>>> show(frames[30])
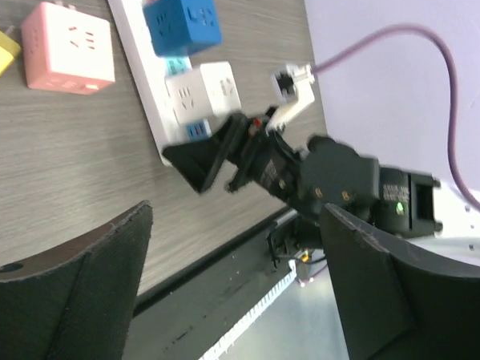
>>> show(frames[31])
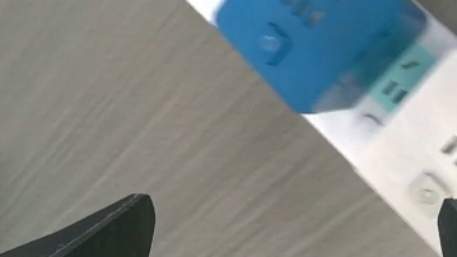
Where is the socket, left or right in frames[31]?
Right
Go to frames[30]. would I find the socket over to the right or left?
Left
